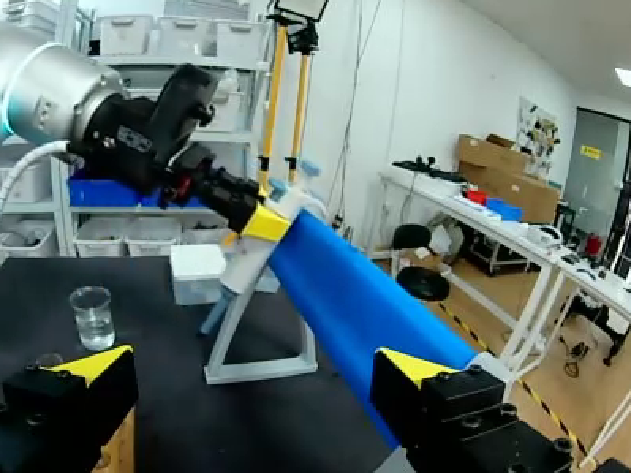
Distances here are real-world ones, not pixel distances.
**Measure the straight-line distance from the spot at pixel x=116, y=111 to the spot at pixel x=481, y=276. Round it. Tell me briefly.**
Somewhere around 11 feet.

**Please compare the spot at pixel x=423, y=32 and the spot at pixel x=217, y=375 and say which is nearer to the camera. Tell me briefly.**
The closer one is the spot at pixel x=217, y=375.

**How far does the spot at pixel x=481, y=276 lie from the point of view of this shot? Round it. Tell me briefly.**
It's 9 feet away.

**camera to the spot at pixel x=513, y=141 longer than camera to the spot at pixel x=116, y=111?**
Yes.

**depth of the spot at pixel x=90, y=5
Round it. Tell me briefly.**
The depth is 5 feet.

